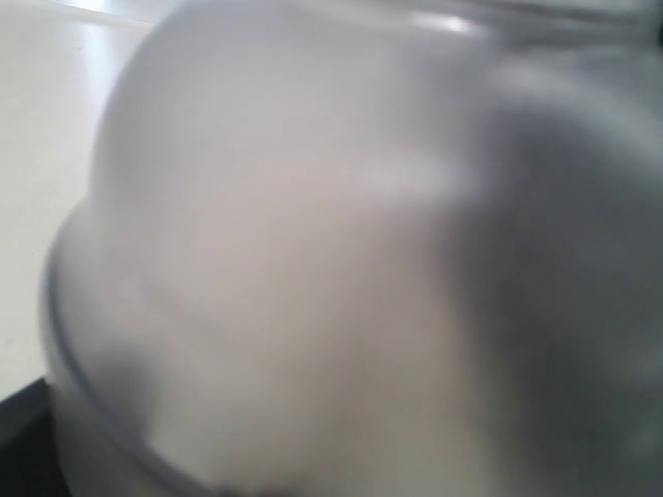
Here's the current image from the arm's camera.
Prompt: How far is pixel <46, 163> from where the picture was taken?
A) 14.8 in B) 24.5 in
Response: A)

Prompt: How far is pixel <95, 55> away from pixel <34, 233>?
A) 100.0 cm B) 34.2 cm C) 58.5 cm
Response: B)

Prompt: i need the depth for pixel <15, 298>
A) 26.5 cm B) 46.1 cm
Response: A)

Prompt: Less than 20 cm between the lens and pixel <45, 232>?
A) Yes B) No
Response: B)

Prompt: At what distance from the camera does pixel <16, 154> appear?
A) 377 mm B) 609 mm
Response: A)

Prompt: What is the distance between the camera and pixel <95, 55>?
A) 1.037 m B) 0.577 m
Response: B)

